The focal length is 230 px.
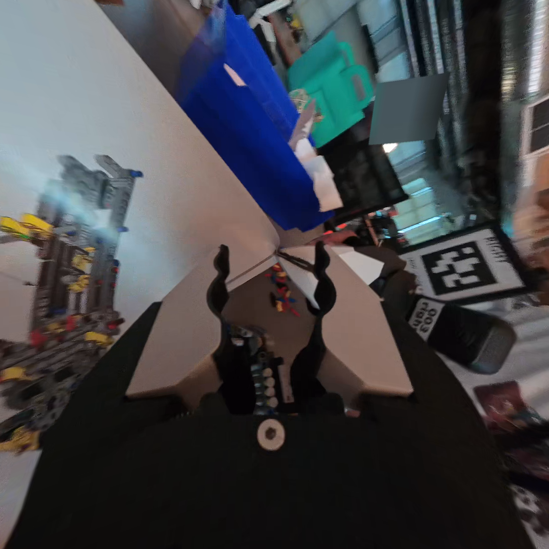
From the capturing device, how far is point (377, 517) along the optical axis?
0.129 feet

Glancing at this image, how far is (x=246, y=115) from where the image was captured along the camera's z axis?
0.26 meters

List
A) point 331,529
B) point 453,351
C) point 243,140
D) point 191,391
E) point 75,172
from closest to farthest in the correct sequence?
point 331,529, point 191,391, point 75,172, point 453,351, point 243,140

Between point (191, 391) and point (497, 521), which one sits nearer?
point (497, 521)

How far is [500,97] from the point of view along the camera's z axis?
154.00 inches

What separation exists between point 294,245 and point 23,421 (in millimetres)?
428

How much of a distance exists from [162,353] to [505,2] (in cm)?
428.9

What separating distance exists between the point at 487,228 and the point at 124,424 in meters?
0.97

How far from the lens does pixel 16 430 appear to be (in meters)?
0.10

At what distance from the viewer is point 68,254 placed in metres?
0.14

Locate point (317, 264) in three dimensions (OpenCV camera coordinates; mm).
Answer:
(24, -6, 132)

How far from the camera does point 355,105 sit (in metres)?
1.07

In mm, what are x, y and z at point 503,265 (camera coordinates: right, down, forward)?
(646, -26, 650)

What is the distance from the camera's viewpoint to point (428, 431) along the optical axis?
54 mm

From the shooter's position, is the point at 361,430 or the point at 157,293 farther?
the point at 157,293

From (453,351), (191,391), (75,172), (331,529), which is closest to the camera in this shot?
(331,529)

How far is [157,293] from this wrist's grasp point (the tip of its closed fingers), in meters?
0.10

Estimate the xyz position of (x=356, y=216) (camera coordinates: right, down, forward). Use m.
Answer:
(0.429, -0.307, 1.211)

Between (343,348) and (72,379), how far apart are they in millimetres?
144

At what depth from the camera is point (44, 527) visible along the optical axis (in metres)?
0.04

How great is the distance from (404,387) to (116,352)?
3.37 inches

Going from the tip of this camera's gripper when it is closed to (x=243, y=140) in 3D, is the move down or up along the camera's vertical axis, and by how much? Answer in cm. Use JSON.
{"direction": "up", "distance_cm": 15.3}

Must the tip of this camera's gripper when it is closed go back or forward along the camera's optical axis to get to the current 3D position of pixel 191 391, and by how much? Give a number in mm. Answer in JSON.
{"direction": "back", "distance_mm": 89}

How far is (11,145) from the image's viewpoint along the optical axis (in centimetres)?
13.6

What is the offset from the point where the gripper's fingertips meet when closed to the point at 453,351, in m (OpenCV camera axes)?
(0.140, 0.075, 0.028)

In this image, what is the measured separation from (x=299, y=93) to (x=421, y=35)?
20.071ft
